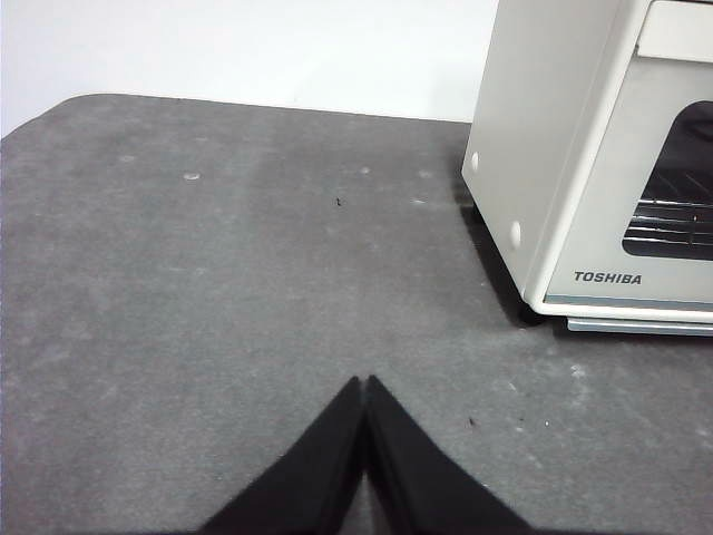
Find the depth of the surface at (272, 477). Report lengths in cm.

Around 8.0 centimeters.

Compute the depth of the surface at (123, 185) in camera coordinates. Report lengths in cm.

Somewhere near 46.1 centimeters.

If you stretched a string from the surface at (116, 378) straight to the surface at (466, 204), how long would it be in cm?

About 34.3 centimeters apart.

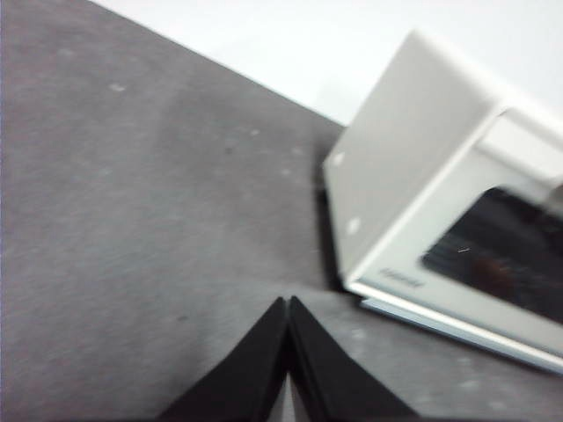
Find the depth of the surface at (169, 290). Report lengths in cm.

Around 28.4 centimeters.

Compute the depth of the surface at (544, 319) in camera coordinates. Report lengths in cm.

Somewhere near 37.1 centimeters.

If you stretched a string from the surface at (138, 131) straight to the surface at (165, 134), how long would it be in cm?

About 2.9 centimeters apart.

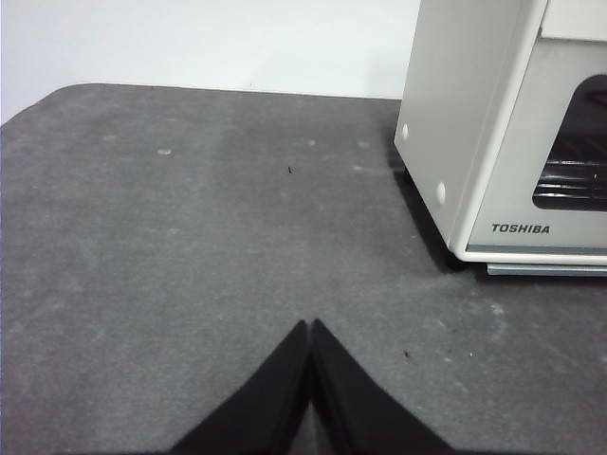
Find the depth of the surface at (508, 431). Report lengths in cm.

Around 22.9 centimeters.

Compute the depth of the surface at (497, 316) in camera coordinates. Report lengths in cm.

Somewhere near 30.0 centimeters.

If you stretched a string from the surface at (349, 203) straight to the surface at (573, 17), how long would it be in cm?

About 23.8 centimeters apart.

